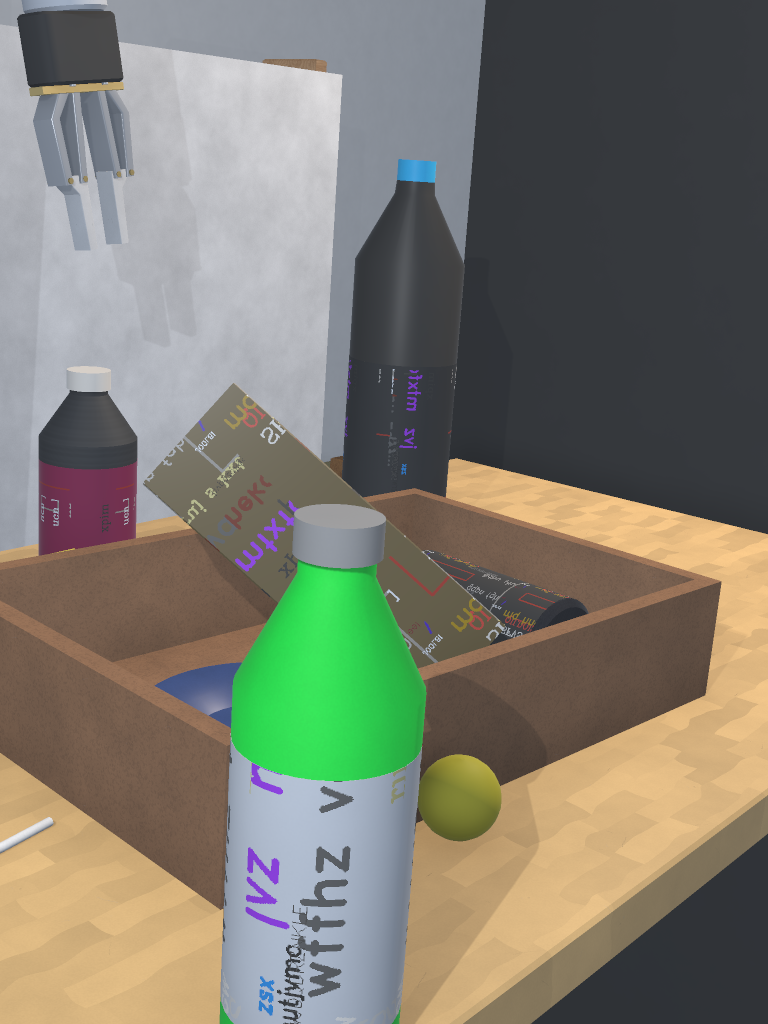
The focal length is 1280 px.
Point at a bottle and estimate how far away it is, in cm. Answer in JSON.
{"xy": [323, 791], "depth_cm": 40.5}
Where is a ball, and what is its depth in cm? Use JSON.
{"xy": [459, 797], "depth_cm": 58.4}
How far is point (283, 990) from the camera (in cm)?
42.6
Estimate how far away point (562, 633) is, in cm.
67.0
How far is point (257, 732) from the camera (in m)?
0.409
